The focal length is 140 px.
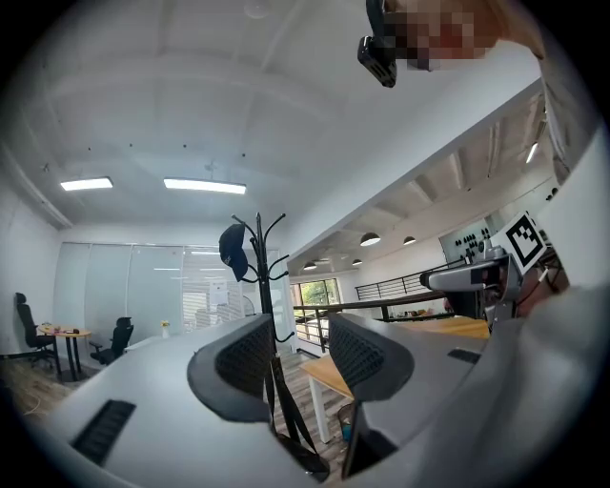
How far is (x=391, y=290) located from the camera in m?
5.811

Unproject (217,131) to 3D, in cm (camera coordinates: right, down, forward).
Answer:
(-130.9, -176.8, 172.3)

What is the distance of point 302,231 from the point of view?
9.210 feet

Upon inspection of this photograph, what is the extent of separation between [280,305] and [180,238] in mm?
2484

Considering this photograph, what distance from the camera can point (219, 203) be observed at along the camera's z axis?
274.1 centimetres

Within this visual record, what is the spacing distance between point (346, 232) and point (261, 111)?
4.416 m

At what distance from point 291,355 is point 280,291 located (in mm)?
1348

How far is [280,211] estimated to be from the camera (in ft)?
11.676

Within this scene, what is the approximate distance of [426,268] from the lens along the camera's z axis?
4.655 m

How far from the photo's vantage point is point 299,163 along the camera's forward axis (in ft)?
8.649

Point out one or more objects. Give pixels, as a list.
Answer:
- bag (306, 458)

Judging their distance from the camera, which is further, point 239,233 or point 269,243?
point 269,243

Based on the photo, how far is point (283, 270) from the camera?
3091mm

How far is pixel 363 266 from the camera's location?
696.4 cm

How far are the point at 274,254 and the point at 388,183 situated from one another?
8.653 ft

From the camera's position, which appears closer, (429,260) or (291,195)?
(291,195)

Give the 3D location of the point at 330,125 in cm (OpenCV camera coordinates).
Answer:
(48.2, -196.8, 197.1)
